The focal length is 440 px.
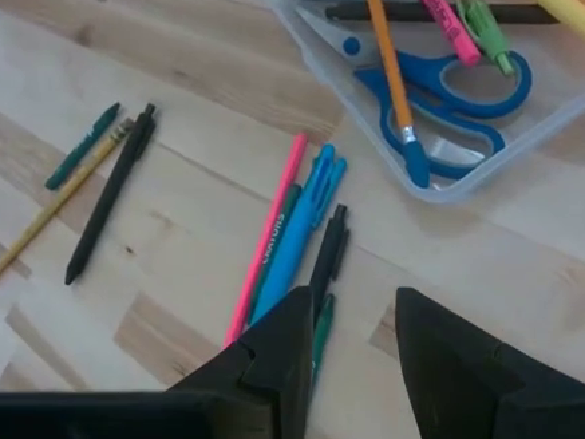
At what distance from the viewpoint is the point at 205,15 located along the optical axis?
33.9 cm

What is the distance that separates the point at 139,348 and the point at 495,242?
226 millimetres

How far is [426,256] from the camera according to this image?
0.230 meters

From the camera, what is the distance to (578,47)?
0.725ft

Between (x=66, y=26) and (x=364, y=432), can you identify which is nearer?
(x=364, y=432)

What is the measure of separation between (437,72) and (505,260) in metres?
0.108

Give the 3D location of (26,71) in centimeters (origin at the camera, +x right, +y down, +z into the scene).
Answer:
(-24.3, -13.5, 40.9)

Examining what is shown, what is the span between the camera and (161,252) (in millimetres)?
298

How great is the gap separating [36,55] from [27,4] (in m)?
0.070

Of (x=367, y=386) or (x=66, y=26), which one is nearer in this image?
(x=367, y=386)

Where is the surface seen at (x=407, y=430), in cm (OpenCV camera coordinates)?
(5.8, 10.5, 21.2)

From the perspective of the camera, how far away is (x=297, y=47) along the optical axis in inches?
11.69

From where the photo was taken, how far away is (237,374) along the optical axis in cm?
6.3

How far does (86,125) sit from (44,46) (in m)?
0.112

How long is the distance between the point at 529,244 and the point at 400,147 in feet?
0.271

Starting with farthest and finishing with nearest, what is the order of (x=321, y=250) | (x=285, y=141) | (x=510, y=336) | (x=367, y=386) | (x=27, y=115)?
(x=27, y=115), (x=285, y=141), (x=321, y=250), (x=367, y=386), (x=510, y=336)

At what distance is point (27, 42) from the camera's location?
1.381 ft

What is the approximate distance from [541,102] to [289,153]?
144mm

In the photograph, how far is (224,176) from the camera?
29.4cm

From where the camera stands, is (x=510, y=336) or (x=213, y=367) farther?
(x=510, y=336)

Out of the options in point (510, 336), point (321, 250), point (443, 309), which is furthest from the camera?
point (321, 250)

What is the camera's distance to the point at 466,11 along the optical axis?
0.233m

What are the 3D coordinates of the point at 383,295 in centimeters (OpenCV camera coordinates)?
(5.0, 4.1, 23.4)
